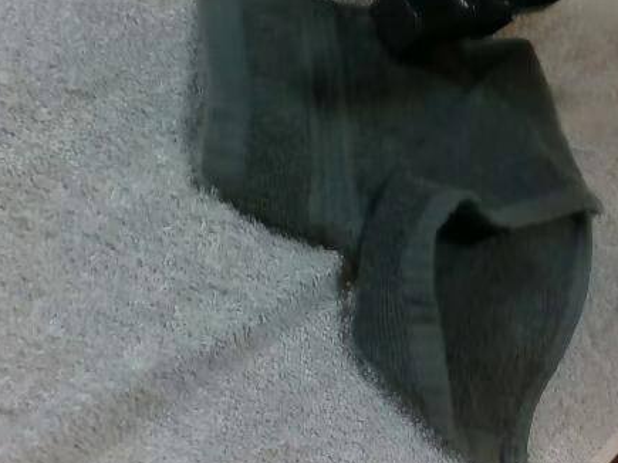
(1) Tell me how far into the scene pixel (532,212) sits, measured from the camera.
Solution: Approximately 39.3 cm
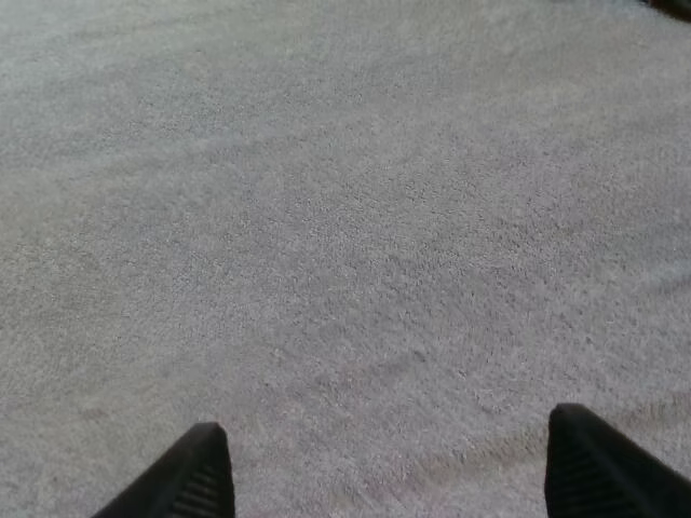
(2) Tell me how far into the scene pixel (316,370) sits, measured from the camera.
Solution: Approximately 34.8 cm
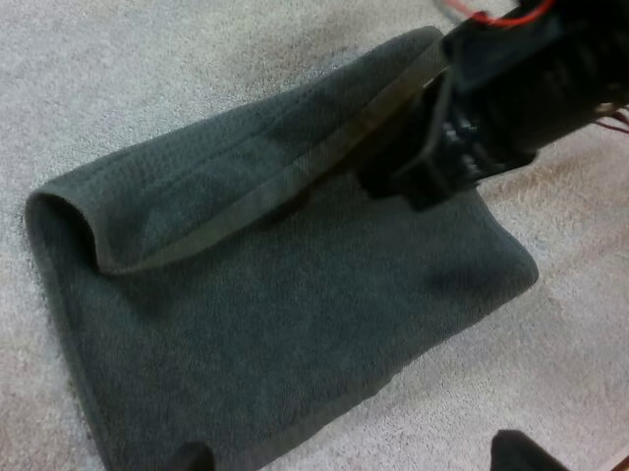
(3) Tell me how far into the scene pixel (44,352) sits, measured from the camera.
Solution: Approximately 30.9 cm
